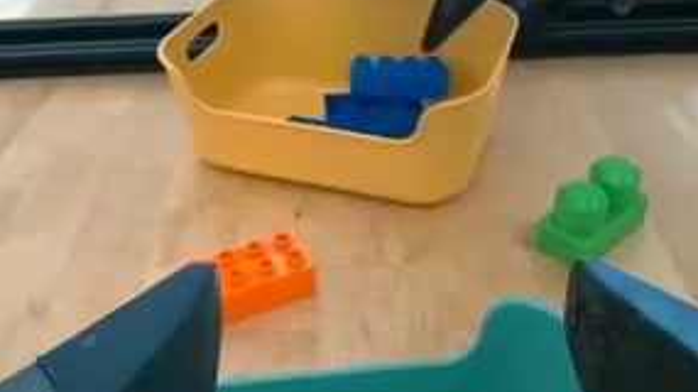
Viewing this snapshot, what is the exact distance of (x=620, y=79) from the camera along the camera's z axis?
1.927 ft

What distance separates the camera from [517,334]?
29.9 centimetres

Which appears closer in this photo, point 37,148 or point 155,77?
point 37,148

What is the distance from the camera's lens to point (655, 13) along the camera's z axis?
2.121ft

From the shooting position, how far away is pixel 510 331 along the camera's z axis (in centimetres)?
30.1

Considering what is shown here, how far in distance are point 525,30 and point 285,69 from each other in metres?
0.189

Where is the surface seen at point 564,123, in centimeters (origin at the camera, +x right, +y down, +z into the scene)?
(14.6, -4.9, 54.2)

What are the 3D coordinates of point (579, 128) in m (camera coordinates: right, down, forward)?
(0.154, -0.045, 0.536)

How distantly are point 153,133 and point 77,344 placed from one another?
1.581 feet

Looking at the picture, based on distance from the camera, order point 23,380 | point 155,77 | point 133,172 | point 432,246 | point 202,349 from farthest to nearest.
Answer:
point 155,77
point 133,172
point 432,246
point 202,349
point 23,380

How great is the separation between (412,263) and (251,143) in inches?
4.81

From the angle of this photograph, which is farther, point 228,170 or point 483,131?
point 228,170

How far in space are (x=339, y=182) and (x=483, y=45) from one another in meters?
0.137

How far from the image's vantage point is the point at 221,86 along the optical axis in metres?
0.548

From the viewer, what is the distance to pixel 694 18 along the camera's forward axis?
63.8 cm

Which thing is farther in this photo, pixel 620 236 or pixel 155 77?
pixel 155 77

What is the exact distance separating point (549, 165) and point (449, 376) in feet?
0.748

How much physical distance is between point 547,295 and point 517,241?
44mm

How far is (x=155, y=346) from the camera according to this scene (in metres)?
0.080

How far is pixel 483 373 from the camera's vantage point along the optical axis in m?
0.311

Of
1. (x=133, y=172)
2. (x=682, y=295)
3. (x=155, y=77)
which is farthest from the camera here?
(x=155, y=77)

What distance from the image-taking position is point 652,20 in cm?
63.4

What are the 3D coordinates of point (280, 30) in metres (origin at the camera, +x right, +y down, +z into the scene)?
(-0.050, -0.119, 0.565)
